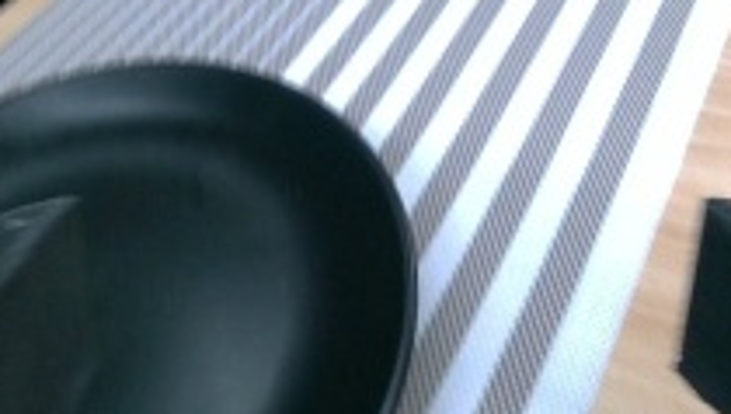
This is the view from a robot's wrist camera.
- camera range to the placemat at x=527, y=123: 10.4 in
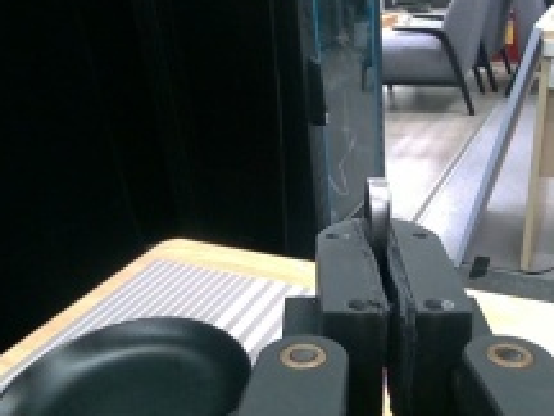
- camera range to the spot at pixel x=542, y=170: 62.3 in
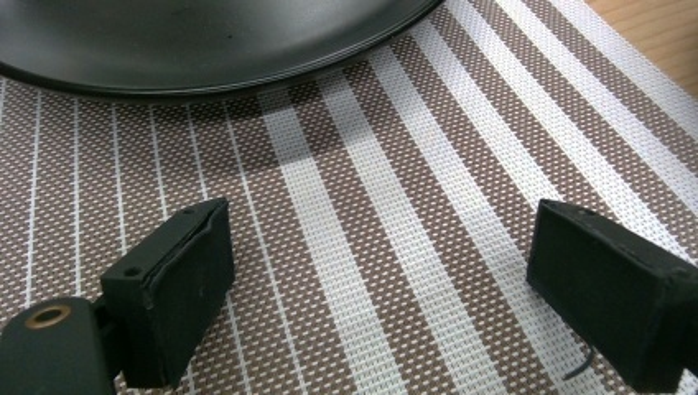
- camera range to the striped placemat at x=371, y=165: 4.6 in
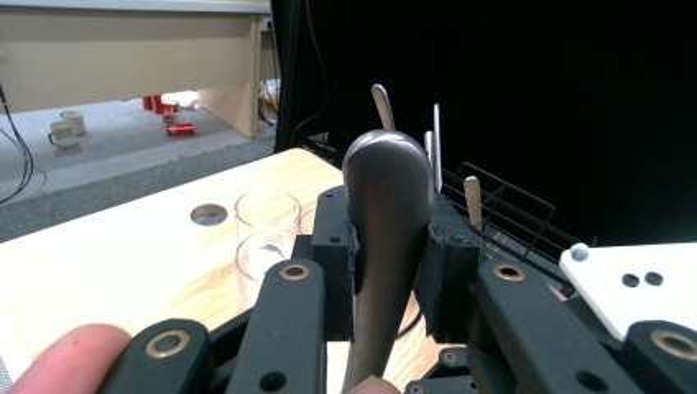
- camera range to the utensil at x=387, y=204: 3.4 in
